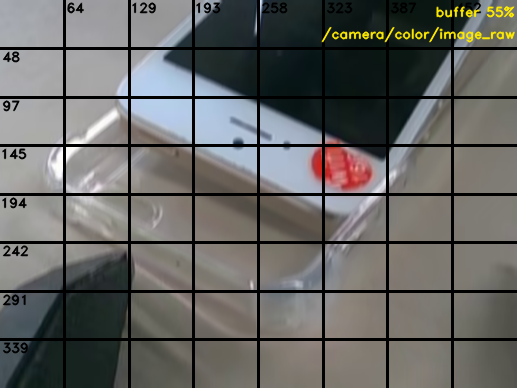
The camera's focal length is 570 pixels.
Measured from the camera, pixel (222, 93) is 0.120 metres away.
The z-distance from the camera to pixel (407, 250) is 0.111 metres.
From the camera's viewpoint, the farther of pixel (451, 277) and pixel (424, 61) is pixel (424, 61).
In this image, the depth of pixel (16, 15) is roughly 0.156 metres.
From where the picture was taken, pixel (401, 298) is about 0.105 metres away.
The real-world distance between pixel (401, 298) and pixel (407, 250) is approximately 0.011 metres.
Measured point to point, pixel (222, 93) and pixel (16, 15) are 0.072 metres apart.
